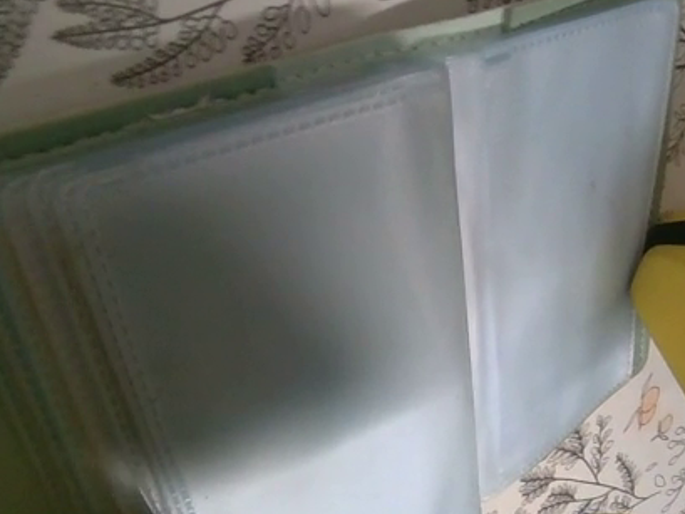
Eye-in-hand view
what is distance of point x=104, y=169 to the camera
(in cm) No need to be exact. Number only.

8

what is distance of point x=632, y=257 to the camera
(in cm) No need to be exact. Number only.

16

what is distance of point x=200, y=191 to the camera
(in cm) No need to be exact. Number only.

8

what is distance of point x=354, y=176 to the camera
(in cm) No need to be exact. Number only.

9

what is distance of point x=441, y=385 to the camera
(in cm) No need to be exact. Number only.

12

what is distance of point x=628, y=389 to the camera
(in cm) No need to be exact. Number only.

19

